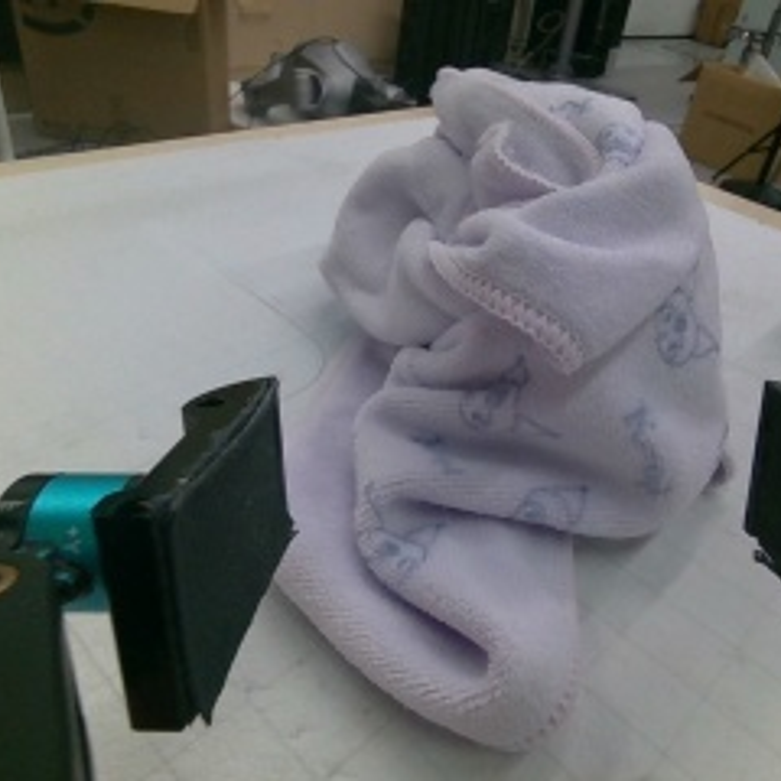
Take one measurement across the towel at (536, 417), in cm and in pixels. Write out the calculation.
True size ≈ 13.4 cm
Edge pixels: (326, 374), (721, 456)
Size in pixels = √((721 − 326)² + (456 − 374)²) = 403 px
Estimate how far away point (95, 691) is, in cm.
14.5
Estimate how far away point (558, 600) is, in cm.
17.2
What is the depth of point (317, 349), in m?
0.265
